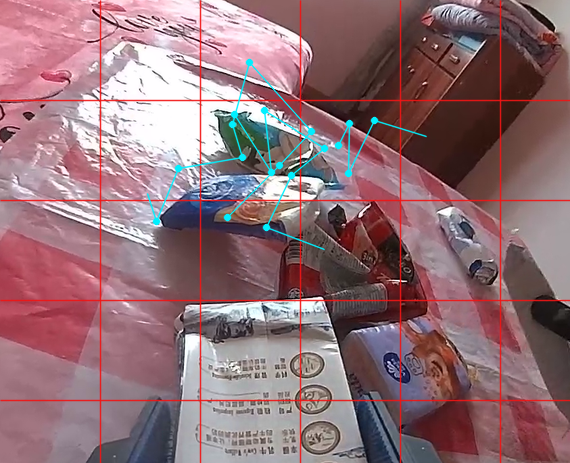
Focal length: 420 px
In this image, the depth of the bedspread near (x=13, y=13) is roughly 59.4 centimeters.
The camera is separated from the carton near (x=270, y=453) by 9.5 centimeters.
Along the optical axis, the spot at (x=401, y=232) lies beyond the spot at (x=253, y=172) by 5.9 centimeters.
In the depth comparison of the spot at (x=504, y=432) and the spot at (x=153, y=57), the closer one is the spot at (x=504, y=432).
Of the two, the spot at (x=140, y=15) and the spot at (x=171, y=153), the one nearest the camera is the spot at (x=171, y=153).
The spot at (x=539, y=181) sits 120.7 centimeters from the camera.
